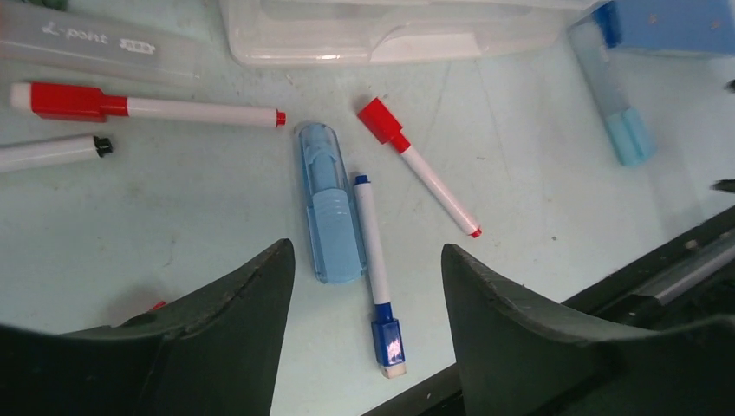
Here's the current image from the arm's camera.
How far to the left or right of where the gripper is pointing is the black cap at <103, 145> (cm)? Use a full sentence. The lateral move that lines the hand up with the black cap at <103, 145> is 11.6 centimetres to the left.
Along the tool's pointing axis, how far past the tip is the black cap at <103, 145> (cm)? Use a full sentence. Ignoring sideways offset, the black cap at <103, 145> is ahead of the fingertips along the gripper's axis by 4.5 centimetres.
